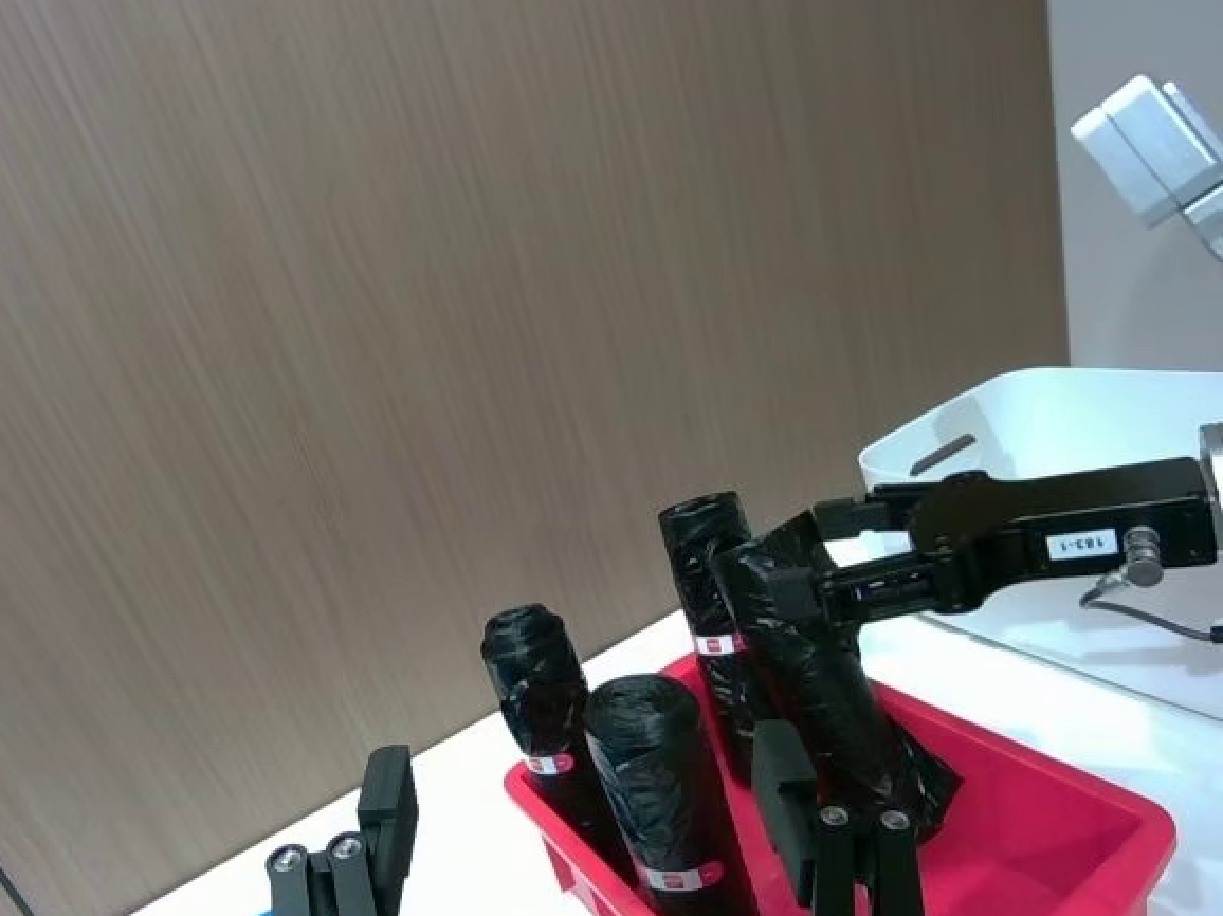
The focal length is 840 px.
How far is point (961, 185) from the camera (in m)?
0.735
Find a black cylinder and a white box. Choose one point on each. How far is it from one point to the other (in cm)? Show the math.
Black cylinder: pixel (642, 720), depth ~ 29.0 cm
White box: pixel (1037, 424), depth ~ 62.8 cm
Difference in the image plane ~ 36.3 cm
Depth difference = 62.8 - 29.0 = 33.8 cm
Distance = sqrt(difference in the image plane**2 + depth difference**2) = sqrt(36.3**2 + 33.8**2) = 49.6 cm
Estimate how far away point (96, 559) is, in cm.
48.0
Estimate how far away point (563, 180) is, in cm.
57.0
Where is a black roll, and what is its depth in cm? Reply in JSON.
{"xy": [703, 525], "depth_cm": 42.8}
